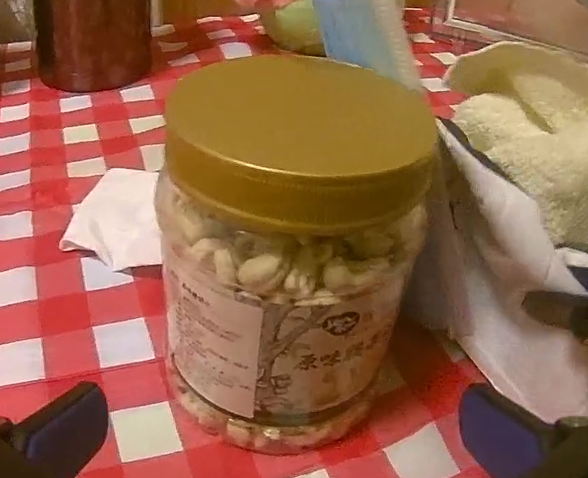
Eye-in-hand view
A string stretched from pixel (x=72, y=294) to pixel (x=548, y=330) would measure 24.0cm.
A string stretched from pixel (x=179, y=20) to pixel (x=238, y=117) would measure 51.6cm.
A string stretched from pixel (x=196, y=351) to pixel (x=58, y=184) would measure 21.9cm.
Between pixel (x=69, y=19) and pixel (x=179, y=20), the one that comes first in depth is pixel (x=69, y=19).
